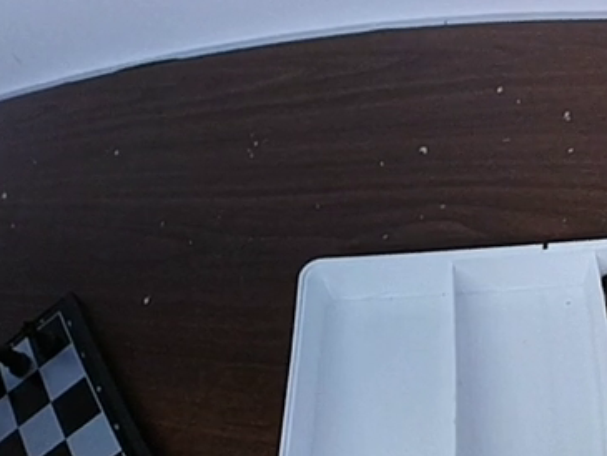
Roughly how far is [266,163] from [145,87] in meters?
0.208

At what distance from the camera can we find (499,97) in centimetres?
41.2

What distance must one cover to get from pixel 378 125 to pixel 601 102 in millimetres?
175

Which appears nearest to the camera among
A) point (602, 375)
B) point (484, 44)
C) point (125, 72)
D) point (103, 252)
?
point (602, 375)

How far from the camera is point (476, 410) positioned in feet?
0.907

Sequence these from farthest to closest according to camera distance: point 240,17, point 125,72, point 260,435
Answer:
1. point 125,72
2. point 240,17
3. point 260,435

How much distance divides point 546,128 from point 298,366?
25.0 cm

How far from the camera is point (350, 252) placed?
1.194ft

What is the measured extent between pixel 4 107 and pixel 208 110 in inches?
13.31

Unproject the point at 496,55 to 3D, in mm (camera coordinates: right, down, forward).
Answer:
(162, -146, 444)

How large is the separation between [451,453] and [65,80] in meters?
0.602

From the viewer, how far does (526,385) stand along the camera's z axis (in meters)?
0.276

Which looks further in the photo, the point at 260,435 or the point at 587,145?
the point at 587,145

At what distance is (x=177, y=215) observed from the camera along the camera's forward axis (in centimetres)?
43.0

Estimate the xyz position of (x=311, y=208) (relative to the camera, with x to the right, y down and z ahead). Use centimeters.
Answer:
(0.6, -1.3, 39.5)

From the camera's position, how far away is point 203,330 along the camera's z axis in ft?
1.177

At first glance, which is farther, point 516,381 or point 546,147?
point 546,147

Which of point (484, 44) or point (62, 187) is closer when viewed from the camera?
point (484, 44)

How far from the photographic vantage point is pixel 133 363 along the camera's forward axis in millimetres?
358

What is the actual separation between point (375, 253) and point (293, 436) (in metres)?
0.137

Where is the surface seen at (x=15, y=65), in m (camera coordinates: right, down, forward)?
(-0.374, -0.214, 0.652)

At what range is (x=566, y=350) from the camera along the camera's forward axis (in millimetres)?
280

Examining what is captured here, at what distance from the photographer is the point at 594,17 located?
0.444 meters
